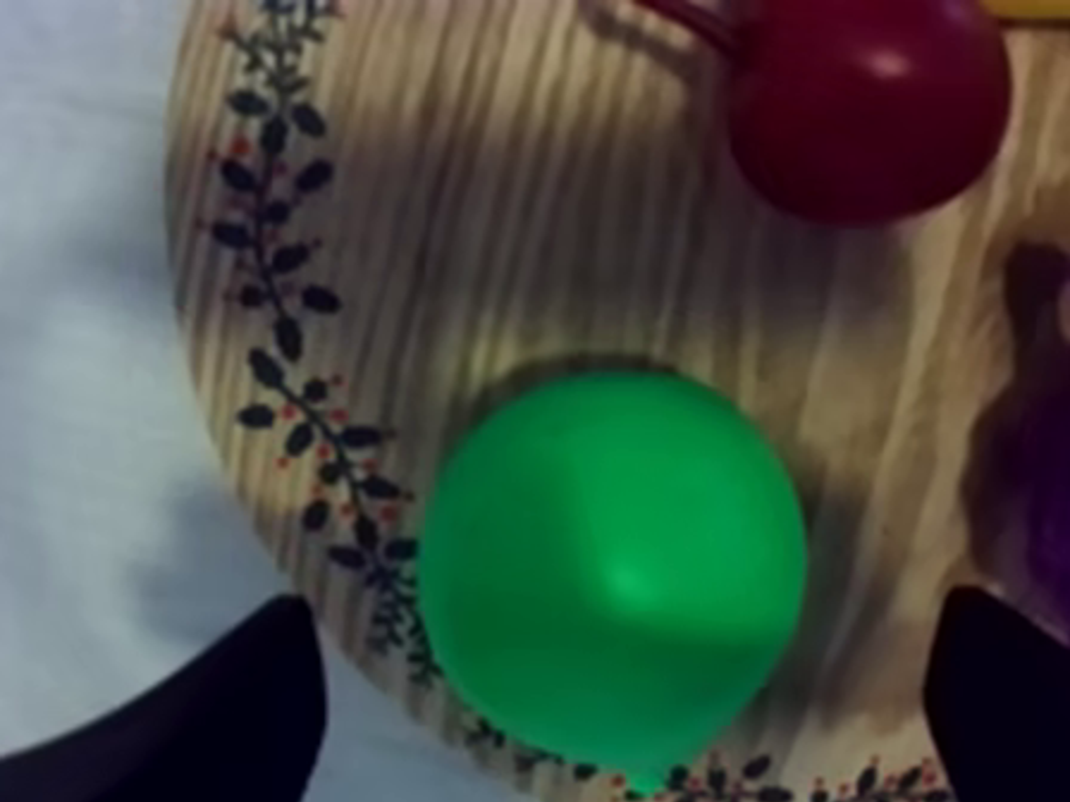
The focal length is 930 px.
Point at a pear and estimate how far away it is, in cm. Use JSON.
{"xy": [617, 574], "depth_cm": 13.6}
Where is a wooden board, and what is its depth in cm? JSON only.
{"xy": [435, 261], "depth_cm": 17.2}
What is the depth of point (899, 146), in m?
0.129
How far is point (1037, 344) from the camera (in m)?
0.184
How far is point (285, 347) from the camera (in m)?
0.172
